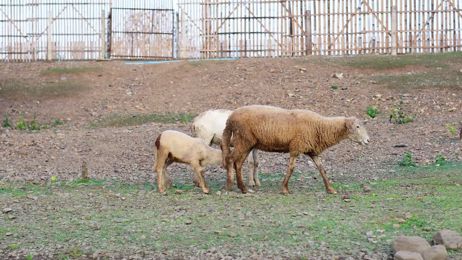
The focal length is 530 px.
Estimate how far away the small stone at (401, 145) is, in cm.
1251.6
